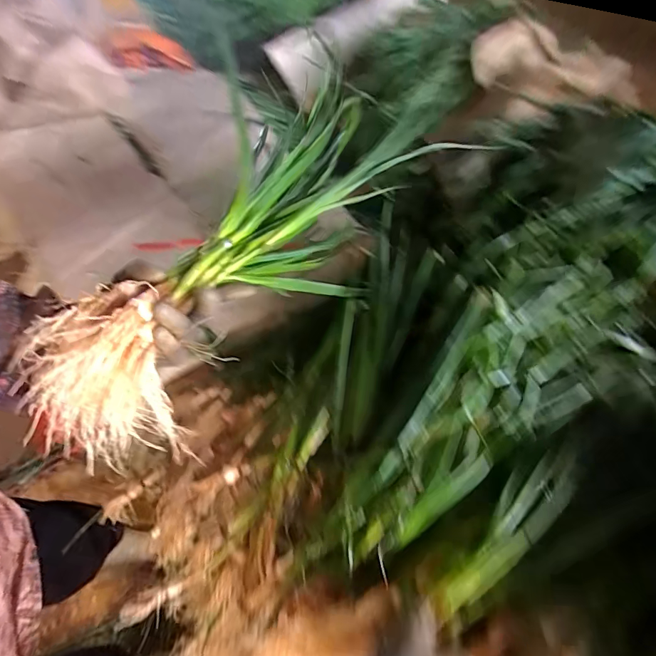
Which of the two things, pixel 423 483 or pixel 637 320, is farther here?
pixel 637 320

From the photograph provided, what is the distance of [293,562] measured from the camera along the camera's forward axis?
0.453 m

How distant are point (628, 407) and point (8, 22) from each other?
1.189 meters

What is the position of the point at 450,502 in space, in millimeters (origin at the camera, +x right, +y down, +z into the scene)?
(134, 191, 436)

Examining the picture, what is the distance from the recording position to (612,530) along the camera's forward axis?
42.8 cm

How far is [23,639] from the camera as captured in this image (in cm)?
53.2

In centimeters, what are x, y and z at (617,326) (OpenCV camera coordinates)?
(42.5, -0.2, 58.4)

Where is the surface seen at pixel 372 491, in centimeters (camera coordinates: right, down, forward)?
(4.8, 18.0, 43.8)

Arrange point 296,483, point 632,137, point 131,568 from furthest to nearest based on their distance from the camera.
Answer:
point 131,568
point 632,137
point 296,483

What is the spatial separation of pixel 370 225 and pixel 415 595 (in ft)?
2.081

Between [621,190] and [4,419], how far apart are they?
4.971ft

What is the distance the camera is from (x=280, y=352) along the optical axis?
62.9cm

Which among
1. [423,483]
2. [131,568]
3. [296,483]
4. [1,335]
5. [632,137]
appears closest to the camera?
[1,335]

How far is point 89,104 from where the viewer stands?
2.707ft

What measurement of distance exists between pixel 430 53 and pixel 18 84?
2.653ft

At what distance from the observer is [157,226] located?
819 millimetres

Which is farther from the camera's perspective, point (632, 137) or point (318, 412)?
point (632, 137)

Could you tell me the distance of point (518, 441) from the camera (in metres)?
0.472

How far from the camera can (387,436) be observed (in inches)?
18.61

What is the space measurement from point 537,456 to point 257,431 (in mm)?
351

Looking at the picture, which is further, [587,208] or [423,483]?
[587,208]

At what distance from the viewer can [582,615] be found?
1.356 feet

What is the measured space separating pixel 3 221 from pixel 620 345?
2.235 meters
